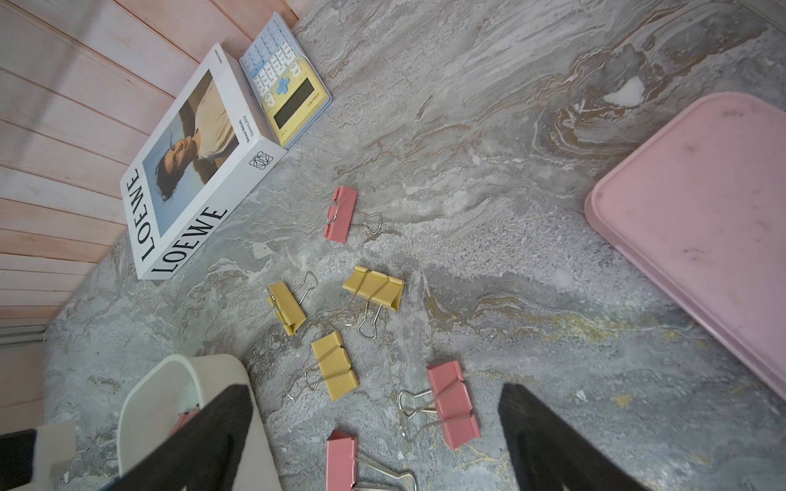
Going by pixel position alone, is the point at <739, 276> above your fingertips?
Yes.

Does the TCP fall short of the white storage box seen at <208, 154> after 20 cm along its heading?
Yes.

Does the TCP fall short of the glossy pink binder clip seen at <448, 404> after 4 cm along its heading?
Yes.

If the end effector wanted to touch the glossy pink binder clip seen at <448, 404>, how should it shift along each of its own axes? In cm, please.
right 5.2, down 10.4, forward 7.0

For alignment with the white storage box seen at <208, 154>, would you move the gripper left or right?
left

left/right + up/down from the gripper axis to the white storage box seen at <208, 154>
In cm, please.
left 21.1, up 2.6

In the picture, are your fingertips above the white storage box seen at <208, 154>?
No.

